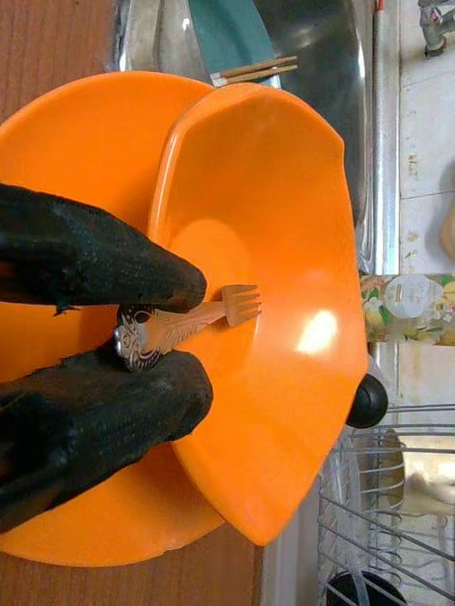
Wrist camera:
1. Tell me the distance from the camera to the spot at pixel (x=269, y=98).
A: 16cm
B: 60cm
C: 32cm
A
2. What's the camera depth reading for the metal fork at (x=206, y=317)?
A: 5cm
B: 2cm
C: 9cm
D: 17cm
D
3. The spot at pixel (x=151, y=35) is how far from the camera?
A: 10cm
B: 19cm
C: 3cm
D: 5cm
B
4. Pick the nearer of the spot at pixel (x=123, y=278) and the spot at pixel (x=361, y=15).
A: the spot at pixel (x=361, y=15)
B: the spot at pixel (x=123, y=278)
B
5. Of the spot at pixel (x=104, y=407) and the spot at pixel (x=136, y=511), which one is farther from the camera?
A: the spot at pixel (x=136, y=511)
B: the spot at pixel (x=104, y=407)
A
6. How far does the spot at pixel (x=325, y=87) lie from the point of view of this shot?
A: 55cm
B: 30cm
A
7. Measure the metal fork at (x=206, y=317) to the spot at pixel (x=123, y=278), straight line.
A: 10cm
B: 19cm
A
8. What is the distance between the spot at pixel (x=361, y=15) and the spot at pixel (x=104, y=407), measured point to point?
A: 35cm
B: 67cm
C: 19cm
B
